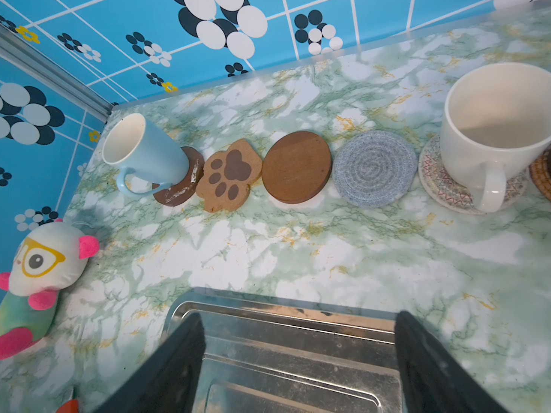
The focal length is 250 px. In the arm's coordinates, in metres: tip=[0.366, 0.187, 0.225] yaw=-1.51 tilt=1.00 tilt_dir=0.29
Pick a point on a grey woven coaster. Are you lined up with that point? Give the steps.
Grey woven coaster: pixel (376, 162)
Where the gripper would land if lowered vertically: (359, 329)
Gap right in the picture ≈ 0.045 m
Gap up in the picture ≈ 0.183 m
Picture right, in the arm's axes = (cos(yaw), sin(yaw)) = (cos(-1.51), sin(-1.51)) = (0.061, -0.998)
Picture up, in the arm's axes = (-sin(yaw), cos(yaw)) = (0.998, 0.061)
Move = gap right · picture right + gap up · picture up = 0.045 · (0.061, -0.998) + 0.183 · (0.998, 0.061) = (0.185, -0.034) m
Target = tip + move = (0.366, 0.187) + (0.185, -0.034) = (0.551, 0.153) m
Length of the move = √(0.185² + (-0.034)²) = 0.188 m
Lined up (within 0.02 m)? 0.188 ≥ 0.02, so no
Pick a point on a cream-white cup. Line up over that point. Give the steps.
Cream-white cup: pixel (509, 104)
Where the gripper would land if lowered vertically: (359, 329)
Gap right in the picture ≈ 0.169 m
Gap up in the picture ≈ 0.176 m
Picture right, in the arm's axes = (cos(yaw), sin(yaw)) = (cos(-1.51), sin(-1.51)) = (0.061, -0.998)
Picture up, in the arm's axes = (-sin(yaw), cos(yaw)) = (0.998, 0.061)
Move = gap right · picture right + gap up · picture up = 0.169 · (0.061, -0.998) + 0.176 · (0.998, 0.061) = (0.186, -0.158) m
Target = tip + move = (0.366, 0.187) + (0.186, -0.158) = (0.552, 0.029) m
Length of the move = √(0.186² + (-0.158)²) = 0.244 m
Lined up to begin with (within 0.02 m)? 0.244 ≥ 0.02, so no
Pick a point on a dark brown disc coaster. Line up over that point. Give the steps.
Dark brown disc coaster: pixel (171, 196)
Where the gripper would land if lowered vertically: (359, 329)
Gap right in the picture ≈ -0.304 m
Gap up in the picture ≈ 0.192 m
Picture right, in the arm's axes = (cos(yaw), sin(yaw)) = (cos(-1.51), sin(-1.51)) = (0.061, -0.998)
Picture up, in the arm's axes = (-sin(yaw), cos(yaw)) = (0.998, 0.061)
Move = gap right · picture right + gap up · picture up = -0.304 · (0.061, -0.998) + 0.192 · (0.998, 0.061) = (0.173, 0.315) m
Target = tip + move = (0.366, 0.187) + (0.173, 0.315) = (0.539, 0.502) m
Length of the move = √(0.173² + 0.315²) = 0.359 m
Lined up to begin with (within 0.02 m)? 0.359 ≥ 0.02, so no
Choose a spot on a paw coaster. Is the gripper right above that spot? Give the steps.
Paw coaster: pixel (231, 170)
Where the gripper would land if lowered vertically: (359, 329)
Gap right in the picture ≈ -0.184 m
Gap up in the picture ≈ 0.220 m
Picture right, in the arm's axes = (cos(yaw), sin(yaw)) = (cos(-1.51), sin(-1.51)) = (0.061, -0.998)
Picture up, in the arm's axes = (-sin(yaw), cos(yaw)) = (0.998, 0.061)
Move = gap right · picture right + gap up · picture up = -0.184 · (0.061, -0.998) + 0.220 · (0.998, 0.061) = (0.208, 0.197) m
Target = tip + move = (0.366, 0.187) + (0.208, 0.197) = (0.574, 0.384) m
Length of the move = √(0.208² + 0.197²) = 0.286 m
Lined up (within 0.02 m)? 0.286 ≥ 0.02, so no
